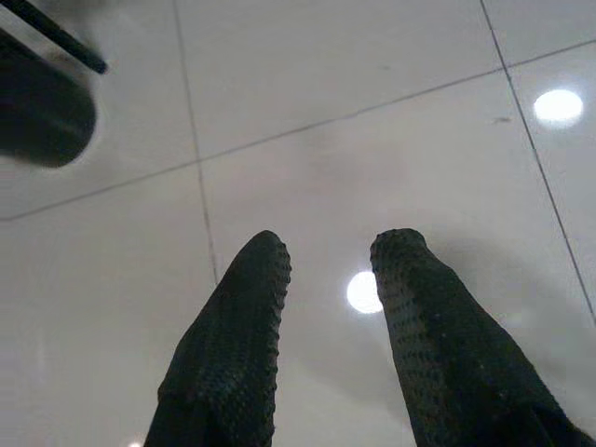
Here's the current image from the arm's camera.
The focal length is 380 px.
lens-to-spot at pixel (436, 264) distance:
7.9 cm
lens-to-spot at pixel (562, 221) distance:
53.8 cm
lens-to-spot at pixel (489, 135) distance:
58.3 cm
